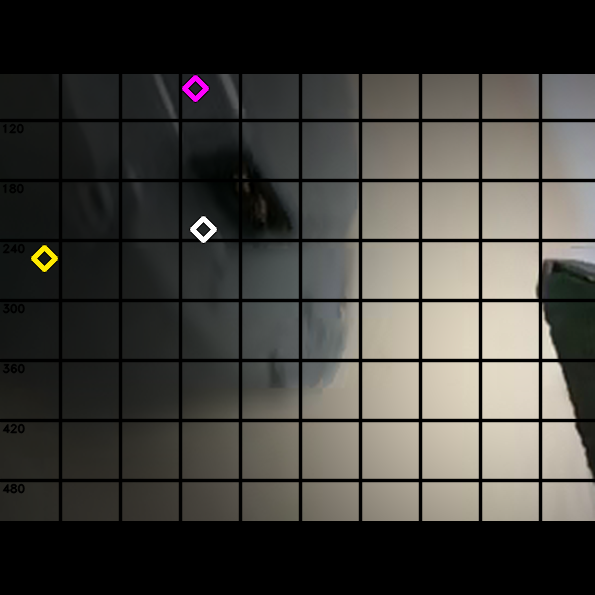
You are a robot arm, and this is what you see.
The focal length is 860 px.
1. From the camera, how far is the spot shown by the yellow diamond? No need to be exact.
0.08 meters
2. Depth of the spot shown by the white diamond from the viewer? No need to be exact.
0.08 meters
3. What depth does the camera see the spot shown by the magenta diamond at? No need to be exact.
0.08 meters
